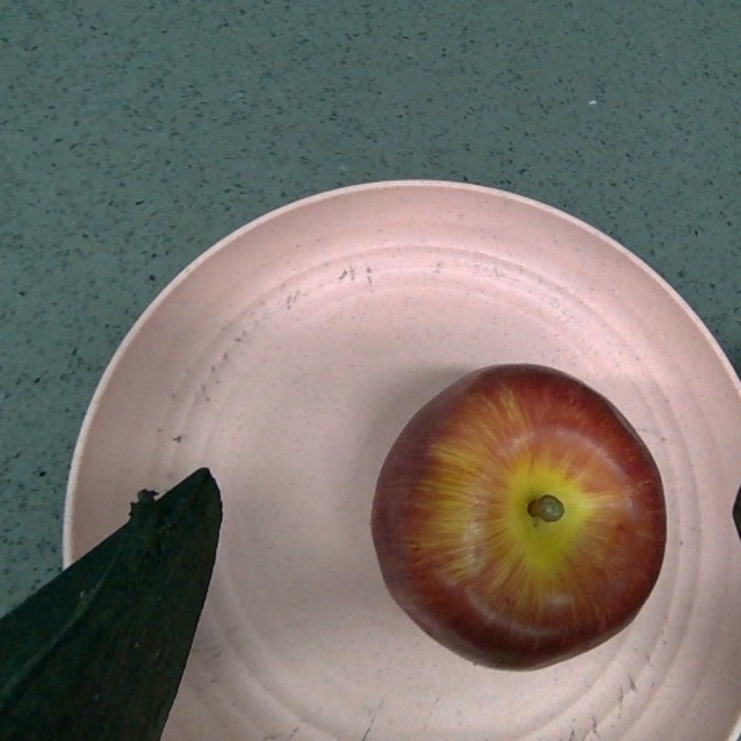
The estimated depth of the apple at 522,517 from the camera is fifteen centimetres.
The true width of the apple at 522,517 is seven centimetres.
